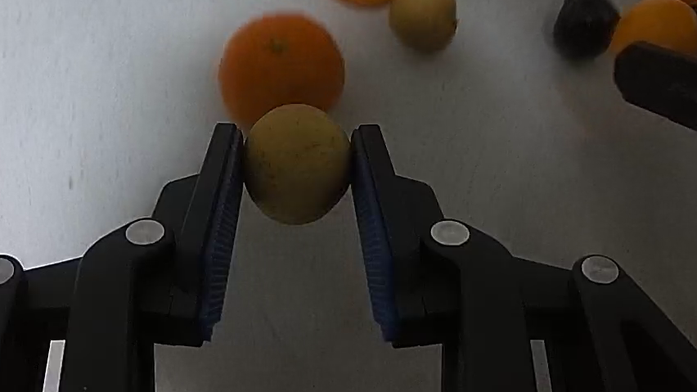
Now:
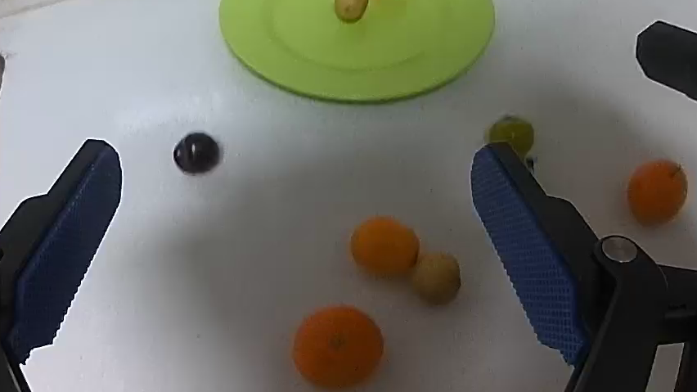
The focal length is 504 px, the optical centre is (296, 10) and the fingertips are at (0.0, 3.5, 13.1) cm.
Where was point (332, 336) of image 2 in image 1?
[273, 40]
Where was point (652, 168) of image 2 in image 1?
out of view
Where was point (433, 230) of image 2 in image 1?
out of view
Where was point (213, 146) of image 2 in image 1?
out of view
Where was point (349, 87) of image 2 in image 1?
out of view
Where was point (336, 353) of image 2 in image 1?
[275, 65]
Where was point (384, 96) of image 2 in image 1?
out of view
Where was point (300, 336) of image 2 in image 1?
[236, 41]
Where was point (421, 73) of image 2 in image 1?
out of view
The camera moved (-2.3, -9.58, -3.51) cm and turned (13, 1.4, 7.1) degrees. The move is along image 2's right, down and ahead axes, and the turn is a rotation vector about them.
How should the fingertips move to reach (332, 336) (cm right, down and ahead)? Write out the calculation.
Same point in image 1: (273, 40)
Lens distortion: too large to triangulate
Depth ~ 18.5 cm
Right of the camera ~ 1.6 cm
Down from the camera ~ 14.1 cm
Offset = (right, down, depth) - fingertips = (1.6, 14.1, 18.5) - (0.0, 3.5, 13.1) = (1.6, 10.6, 5.4) cm
Would closing now pinch that exact spot? no
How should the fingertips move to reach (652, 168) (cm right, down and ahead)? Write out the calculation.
Same point in image 1: out of view, so can't triangulate
Depth ~ 23.2 cm
Right of the camera ~ 21.0 cm
Down from the camera ~ 9.3 cm
Offset = (right, down, depth) - fingertips = (21.0, 9.3, 23.2) - (0.0, 3.5, 13.1) = (21.0, 5.8, 10.1) cm
Would closing now pinch that exact spot? no
